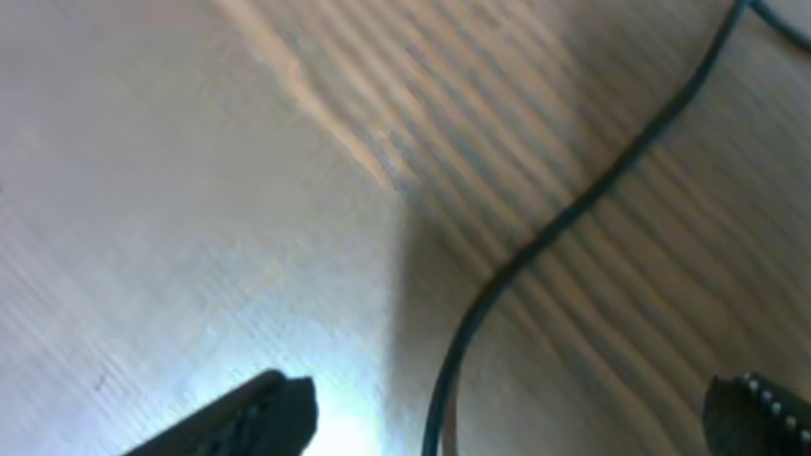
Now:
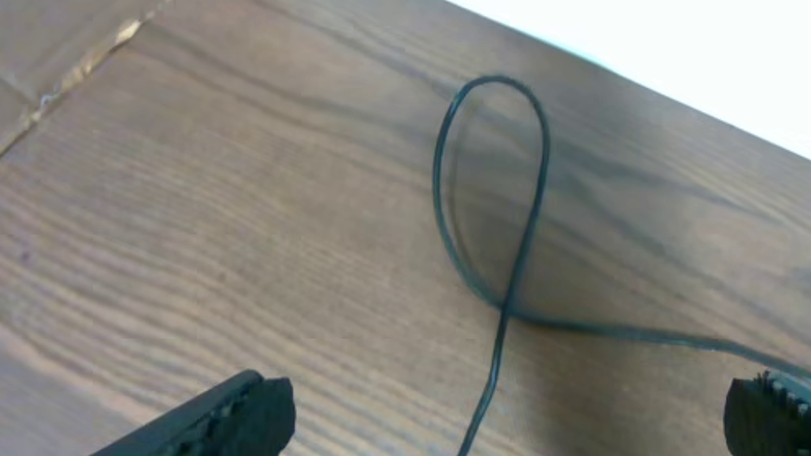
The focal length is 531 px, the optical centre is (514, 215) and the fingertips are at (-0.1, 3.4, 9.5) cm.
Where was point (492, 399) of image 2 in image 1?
[682, 112]
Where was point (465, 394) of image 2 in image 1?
[647, 91]
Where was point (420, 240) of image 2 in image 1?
out of view
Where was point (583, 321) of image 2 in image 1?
out of view
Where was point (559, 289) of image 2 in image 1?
out of view
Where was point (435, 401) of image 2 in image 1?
[599, 80]
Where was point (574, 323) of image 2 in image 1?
out of view
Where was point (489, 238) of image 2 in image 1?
out of view
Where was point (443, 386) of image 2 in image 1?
[619, 67]
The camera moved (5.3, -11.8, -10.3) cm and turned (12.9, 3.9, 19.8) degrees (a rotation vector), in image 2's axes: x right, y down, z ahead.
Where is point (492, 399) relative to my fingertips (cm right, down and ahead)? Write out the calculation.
Match in image 1: (682, 112)
Lens distortion: small
Without the rotation = (682, 112) rotated by (-12.9, -3.9, -19.8) degrees = (617, 189)
Disparity in y = 189 - 399 = -210 px
Pixels from centre = 189 - 215 = -26 px
Depth = (focal length * move down - pixels from centre * move ahead) / disparity = (531 * (-11.8) - (-26) * (-10.3)) / (-210) = (-6265.8 - 267.8) / (-210) = -6533.6 / (-210) = 31.1 cm
Right of the camera = (x - centre x) * depth / focal length = (492 - 514) * 31.1 / 531 = -1.3 cm
Down from the camera = (y - centre y) * depth / focal length = (399 - 215) * 31.1 / 531 = 10.8 cm
From the fingertips = (right, down, depth) - fingertips = (-1.3, 10.8, 31.1) - (-0.1, 3.4, 9.5) = (-1.2, 7.4, 21.6) cm
Would the fingertips close on that exact spot? no
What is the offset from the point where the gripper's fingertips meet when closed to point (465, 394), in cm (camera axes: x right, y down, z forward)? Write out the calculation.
Match in image 1: (647, 91)
Lens distortion: small
Without the rotation = (647, 91) rotated by (-12.9, -3.9, -19.8) degrees = (579, 182)
Disparity in y = 182 - 394 = -212 px
Pixels from centre = 182 - 215 = -33 px
Depth = (focal length * move down - pixels from centre * move ahead) / disparity = (531 * (-11.8) - (-33) * (-10.3)) / (-212) = (-6265.8 - 339.9) / (-212) = -6605.7 / (-212) = 31.2 cm
Right of the camera = (x - centre x) * depth / focal length = (465 - 514) * 31.2 / 531 = -2.9 cm
Down from the camera = (y - centre y) * depth / focal length = (394 - 215) * 31.2 / 531 = 10.5 cm
From the fingertips = (right, down, depth) - fingertips = (-2.9, 10.5, 31.2) - (-0.1, 3.4, 9.5) = (-2.8, 7.1, 21.7) cm
Would the fingertips close on that exact spot? no
